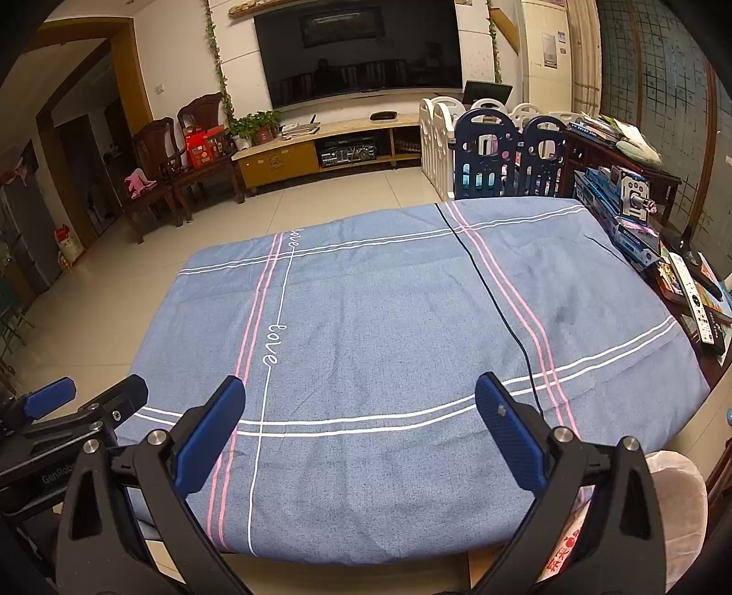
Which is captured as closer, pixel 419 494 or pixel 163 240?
pixel 419 494

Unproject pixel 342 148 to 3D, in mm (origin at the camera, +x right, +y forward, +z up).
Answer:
(-150, 1932, 1132)

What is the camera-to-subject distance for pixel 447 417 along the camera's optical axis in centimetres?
24.0

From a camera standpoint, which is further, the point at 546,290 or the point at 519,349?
the point at 546,290

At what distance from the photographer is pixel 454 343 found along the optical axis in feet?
0.99

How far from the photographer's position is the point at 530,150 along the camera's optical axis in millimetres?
1140

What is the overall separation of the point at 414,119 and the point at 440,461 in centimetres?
227.3

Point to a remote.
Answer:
[695,302]

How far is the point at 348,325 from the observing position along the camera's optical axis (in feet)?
1.14

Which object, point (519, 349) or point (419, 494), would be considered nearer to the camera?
point (419, 494)

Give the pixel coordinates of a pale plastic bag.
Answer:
[676,494]

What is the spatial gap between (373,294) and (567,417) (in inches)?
11.21

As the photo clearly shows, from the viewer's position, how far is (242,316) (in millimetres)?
386

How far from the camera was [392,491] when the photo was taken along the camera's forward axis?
197 millimetres

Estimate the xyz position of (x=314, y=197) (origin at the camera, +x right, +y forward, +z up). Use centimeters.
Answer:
(-32.9, 184.7, 69.0)

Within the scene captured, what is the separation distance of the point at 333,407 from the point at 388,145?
2.13m

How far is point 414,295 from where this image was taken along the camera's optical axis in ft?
1.21

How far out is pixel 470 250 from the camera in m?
0.42

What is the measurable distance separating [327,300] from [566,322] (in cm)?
32.1
